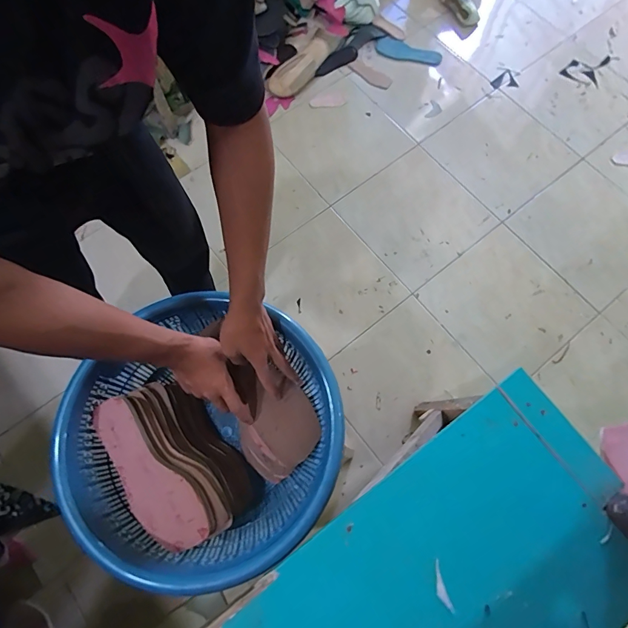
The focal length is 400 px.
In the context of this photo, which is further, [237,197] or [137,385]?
[137,385]

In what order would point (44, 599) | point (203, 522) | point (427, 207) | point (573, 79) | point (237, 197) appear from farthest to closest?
point (573, 79)
point (427, 207)
point (44, 599)
point (203, 522)
point (237, 197)

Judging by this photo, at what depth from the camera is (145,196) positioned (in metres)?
0.62

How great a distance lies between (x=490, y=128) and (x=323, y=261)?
0.85 metres

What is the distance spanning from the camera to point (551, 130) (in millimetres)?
1509

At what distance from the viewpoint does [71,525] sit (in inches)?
19.96

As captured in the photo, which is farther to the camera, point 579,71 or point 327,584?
point 579,71

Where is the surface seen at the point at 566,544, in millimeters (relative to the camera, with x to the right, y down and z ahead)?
(311, 284, 495)

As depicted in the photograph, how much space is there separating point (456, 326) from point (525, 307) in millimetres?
237

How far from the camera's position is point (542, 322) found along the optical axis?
1.23 m

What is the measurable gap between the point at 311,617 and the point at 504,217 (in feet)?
4.23

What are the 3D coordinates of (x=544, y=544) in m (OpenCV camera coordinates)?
(0.284, 0.285, 0.496)

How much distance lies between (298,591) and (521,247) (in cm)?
122.0

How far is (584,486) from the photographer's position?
514mm

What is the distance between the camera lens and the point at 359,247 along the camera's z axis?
4.312 ft

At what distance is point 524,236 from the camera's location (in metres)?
1.33

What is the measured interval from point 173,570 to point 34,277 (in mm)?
391

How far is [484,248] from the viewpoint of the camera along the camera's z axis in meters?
1.33

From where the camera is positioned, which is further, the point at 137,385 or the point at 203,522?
the point at 137,385

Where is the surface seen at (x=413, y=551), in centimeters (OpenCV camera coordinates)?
(12.1, 29.0, 49.1)

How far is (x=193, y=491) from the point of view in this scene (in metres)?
0.57

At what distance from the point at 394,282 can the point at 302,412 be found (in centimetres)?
74.6

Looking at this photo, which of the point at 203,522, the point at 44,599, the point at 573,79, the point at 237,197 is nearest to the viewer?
the point at 237,197
